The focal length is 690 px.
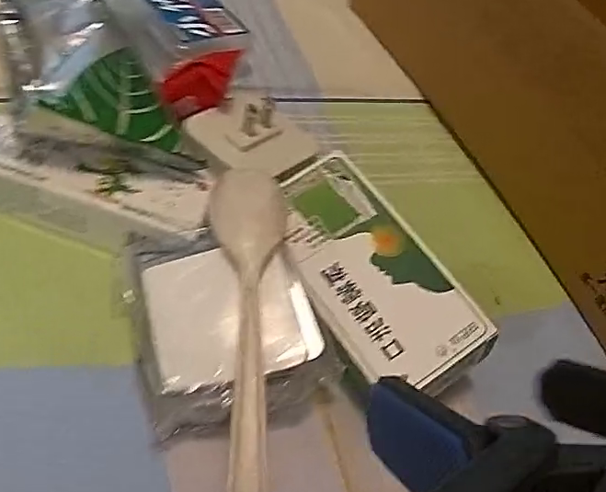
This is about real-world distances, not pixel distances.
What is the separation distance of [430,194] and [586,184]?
0.307 ft

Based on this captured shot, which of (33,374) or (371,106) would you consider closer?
(33,374)

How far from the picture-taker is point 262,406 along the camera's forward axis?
0.233m

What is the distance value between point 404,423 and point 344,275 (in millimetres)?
163

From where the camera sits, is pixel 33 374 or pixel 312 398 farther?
pixel 312 398

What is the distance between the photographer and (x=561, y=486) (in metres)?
0.091

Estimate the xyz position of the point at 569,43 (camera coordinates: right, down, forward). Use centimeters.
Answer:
(14.7, -10.4, 33.8)

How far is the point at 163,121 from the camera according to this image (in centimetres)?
30.9

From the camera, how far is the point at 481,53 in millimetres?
402

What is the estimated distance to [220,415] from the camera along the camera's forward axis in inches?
9.90

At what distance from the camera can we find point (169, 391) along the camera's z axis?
0.237 metres

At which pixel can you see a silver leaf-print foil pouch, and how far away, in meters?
(72, 72), 0.290 meters

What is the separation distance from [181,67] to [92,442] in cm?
20.8

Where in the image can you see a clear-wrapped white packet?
[211,321]

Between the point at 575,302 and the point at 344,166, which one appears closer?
the point at 344,166

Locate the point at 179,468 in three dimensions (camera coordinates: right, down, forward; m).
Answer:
(-0.044, 0.084, 0.245)

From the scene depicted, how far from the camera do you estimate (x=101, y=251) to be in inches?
11.78

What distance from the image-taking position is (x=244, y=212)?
0.273 metres

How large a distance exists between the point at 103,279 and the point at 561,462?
0.766 feet
